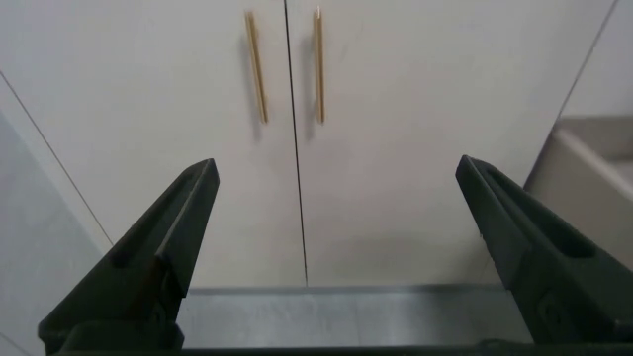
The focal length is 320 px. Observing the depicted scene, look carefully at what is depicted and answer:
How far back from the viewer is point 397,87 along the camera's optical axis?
0.449 meters

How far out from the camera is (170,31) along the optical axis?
0.400 metres

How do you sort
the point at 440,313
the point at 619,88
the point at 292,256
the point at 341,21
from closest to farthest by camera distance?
the point at 341,21 < the point at 619,88 < the point at 292,256 < the point at 440,313

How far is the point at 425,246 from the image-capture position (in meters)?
0.668

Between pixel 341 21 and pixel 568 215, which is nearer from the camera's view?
pixel 341 21

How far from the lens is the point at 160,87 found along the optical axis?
44.8cm

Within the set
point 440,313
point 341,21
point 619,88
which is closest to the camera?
point 341,21

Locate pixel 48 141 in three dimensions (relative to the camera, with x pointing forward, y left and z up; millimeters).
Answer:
(506, 417, 64)

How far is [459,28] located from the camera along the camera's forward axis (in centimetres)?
40.0

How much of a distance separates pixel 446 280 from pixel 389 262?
15.9 cm

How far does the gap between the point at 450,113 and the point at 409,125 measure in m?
0.061

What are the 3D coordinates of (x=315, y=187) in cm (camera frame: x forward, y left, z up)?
(56.3, -0.4, -0.9)

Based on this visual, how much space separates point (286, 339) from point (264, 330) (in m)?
0.058

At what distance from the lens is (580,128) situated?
50.4 centimetres

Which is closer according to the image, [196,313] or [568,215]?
[568,215]

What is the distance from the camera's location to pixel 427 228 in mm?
633

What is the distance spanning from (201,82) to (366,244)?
435 millimetres

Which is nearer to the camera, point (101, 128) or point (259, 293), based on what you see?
point (101, 128)

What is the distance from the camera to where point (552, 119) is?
483 millimetres

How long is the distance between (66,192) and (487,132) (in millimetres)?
725

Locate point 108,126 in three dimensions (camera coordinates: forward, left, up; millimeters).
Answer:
(487, 310, 85)

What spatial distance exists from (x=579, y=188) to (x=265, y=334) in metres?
0.693

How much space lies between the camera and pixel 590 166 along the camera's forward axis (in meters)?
0.450
